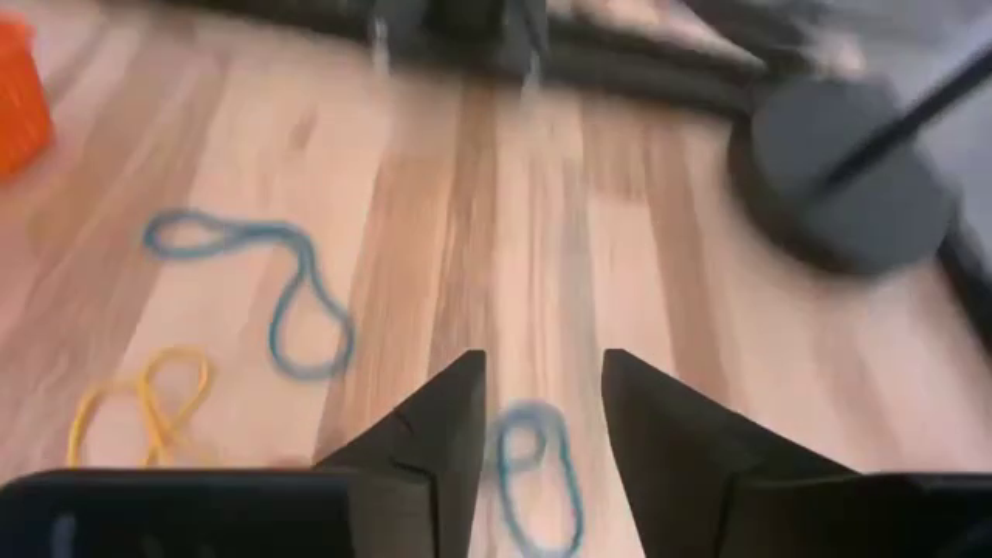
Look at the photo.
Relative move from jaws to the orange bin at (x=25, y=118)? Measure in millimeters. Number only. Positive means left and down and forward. (238, -46, 156)
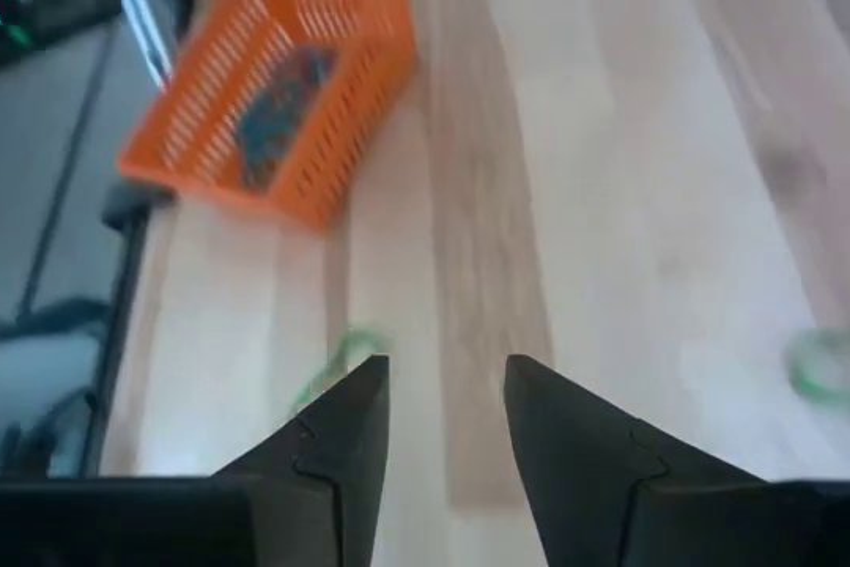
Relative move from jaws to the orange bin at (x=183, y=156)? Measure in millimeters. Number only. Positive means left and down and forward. (133, -24, 197)
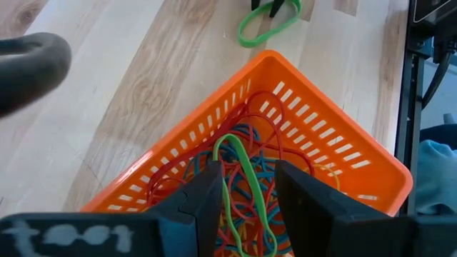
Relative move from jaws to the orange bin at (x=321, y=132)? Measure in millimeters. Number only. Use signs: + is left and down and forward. (-49, -3, 43)
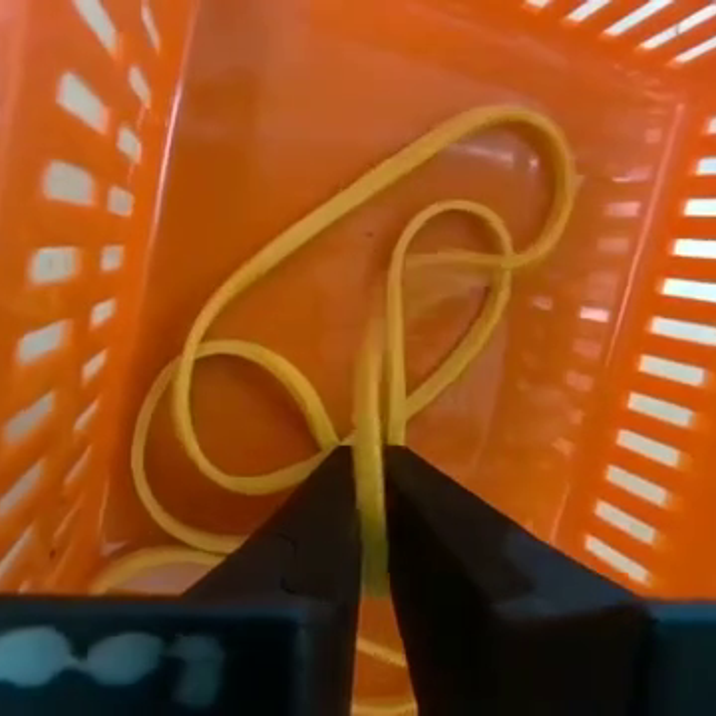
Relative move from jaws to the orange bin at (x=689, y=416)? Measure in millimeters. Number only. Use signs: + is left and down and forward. (-55, -9, 5)
